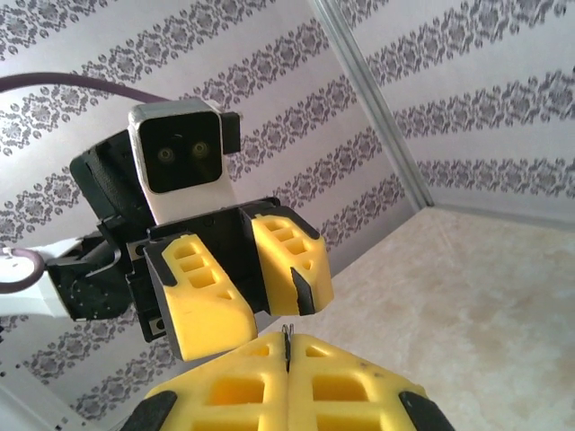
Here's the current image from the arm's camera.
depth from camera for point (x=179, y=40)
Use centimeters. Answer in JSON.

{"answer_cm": 70.0}

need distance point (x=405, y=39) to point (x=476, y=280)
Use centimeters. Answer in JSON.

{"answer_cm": 44.9}

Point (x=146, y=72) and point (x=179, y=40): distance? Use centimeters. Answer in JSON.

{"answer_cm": 9.1}

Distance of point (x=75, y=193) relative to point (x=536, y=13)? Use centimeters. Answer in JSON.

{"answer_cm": 79.8}

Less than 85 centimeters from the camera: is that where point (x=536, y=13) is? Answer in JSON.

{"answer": true}

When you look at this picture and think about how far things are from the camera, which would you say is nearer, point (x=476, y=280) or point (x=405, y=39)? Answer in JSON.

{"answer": "point (x=476, y=280)"}

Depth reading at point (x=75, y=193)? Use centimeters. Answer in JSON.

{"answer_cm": 68.7}

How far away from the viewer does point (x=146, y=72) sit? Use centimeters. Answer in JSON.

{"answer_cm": 69.3}

